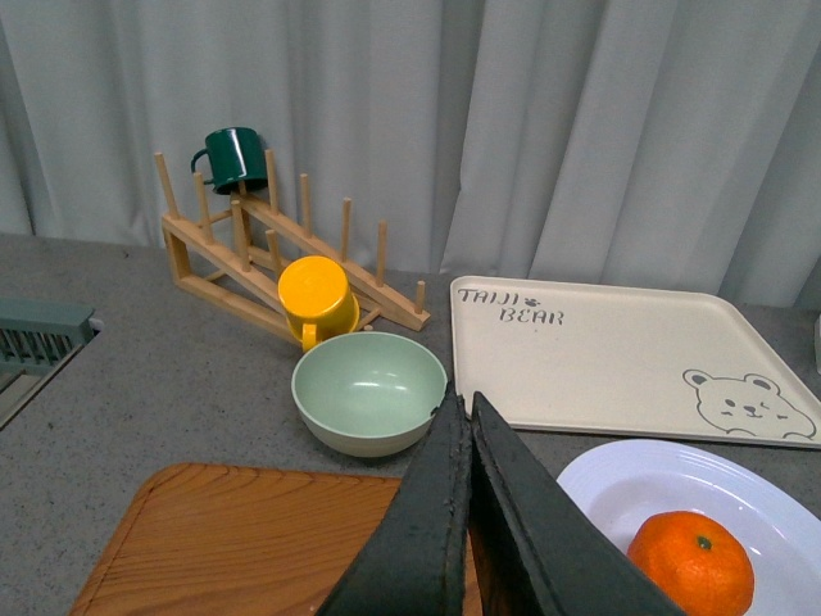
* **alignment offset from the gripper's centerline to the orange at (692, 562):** right: 6.4 in, then down: 8.7 in
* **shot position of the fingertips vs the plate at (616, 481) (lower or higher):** higher
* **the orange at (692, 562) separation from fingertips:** 11.7 in
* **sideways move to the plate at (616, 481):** right: 6.3 in
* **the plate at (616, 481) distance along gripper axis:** 8.5 in
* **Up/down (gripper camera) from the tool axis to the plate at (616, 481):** down
